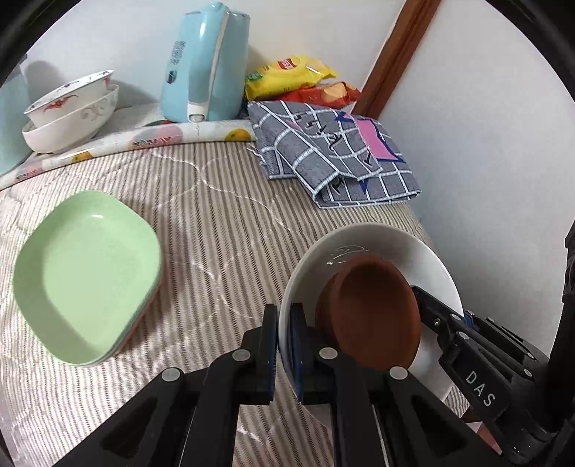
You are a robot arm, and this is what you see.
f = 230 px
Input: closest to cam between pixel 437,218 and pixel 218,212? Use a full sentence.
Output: Of pixel 437,218 and pixel 218,212, the camera is closer to pixel 218,212.
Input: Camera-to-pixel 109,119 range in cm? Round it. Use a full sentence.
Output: Judging by eye, pixel 109,119 is 29 centimetres from the camera.
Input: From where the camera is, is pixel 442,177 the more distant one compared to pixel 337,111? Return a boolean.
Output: true
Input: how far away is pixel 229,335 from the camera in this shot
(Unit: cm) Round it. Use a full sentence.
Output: From where the picture was taken, pixel 229,335 is about 17 centimetres away.
